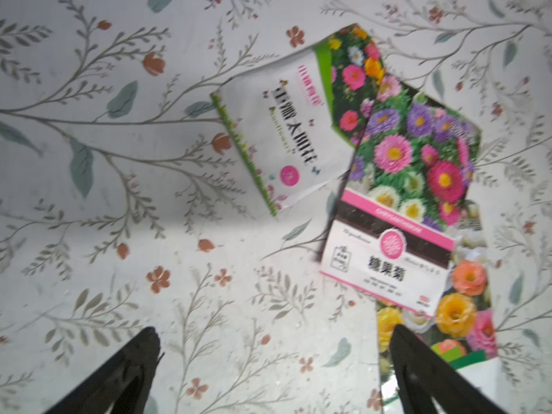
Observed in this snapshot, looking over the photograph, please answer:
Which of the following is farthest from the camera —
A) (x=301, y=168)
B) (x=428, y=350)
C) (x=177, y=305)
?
(x=301, y=168)

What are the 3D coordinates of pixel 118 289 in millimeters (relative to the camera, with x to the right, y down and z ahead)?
(-111, 54, 161)

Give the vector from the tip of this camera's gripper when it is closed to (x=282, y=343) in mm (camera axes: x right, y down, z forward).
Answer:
(7, 49, 86)

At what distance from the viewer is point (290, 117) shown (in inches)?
7.53

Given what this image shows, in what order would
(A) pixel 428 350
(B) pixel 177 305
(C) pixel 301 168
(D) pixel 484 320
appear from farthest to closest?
(D) pixel 484 320 > (C) pixel 301 168 > (B) pixel 177 305 > (A) pixel 428 350

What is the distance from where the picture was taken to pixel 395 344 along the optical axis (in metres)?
0.091

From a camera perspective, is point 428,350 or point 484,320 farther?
point 484,320

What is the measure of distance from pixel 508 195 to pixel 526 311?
0.105m

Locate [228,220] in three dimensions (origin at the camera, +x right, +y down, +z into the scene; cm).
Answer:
(-3.7, 1.0, 17.9)

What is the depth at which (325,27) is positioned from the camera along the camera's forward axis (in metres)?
0.204

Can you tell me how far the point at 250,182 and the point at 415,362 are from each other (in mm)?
142

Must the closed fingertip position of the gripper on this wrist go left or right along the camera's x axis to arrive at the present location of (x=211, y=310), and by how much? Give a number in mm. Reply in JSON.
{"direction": "left", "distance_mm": 46}

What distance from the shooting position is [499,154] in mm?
234

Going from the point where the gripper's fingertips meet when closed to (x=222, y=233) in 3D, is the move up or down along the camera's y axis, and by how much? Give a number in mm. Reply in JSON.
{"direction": "up", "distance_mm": 31}

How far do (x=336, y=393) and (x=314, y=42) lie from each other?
273 mm

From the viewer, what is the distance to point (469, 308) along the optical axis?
21.7 cm

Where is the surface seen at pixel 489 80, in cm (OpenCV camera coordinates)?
(21.3, -11.9, 23.7)

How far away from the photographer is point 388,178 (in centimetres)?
20.7

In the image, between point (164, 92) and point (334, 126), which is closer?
point (164, 92)

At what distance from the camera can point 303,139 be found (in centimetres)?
19.5

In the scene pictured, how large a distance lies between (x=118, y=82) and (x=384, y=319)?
27.4 centimetres

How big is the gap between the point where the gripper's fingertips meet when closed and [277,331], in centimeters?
9.5

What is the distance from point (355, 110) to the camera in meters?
0.203

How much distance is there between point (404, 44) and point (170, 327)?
0.992 feet

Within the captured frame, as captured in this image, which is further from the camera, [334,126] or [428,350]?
[334,126]

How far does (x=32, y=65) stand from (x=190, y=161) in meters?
0.122

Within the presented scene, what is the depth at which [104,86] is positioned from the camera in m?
0.166
